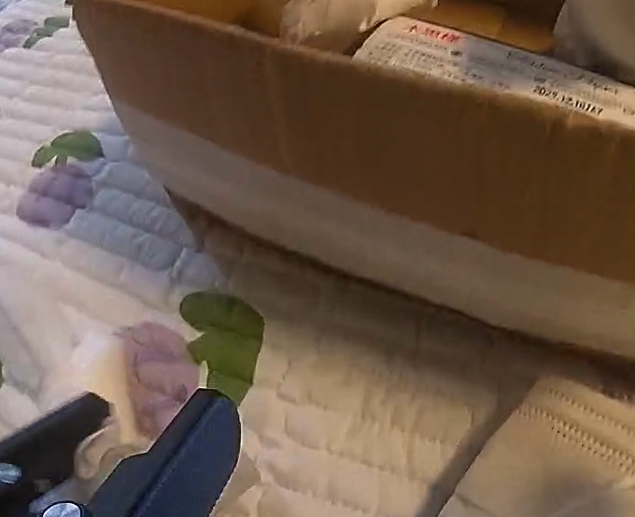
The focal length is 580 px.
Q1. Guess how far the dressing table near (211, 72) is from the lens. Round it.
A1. I can't answer that: there isn't a dressing table in the photo.

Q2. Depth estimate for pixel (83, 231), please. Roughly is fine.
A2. 247mm

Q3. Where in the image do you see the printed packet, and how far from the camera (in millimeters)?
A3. (499, 70), 177mm

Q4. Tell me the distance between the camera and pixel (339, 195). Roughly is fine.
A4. 151mm

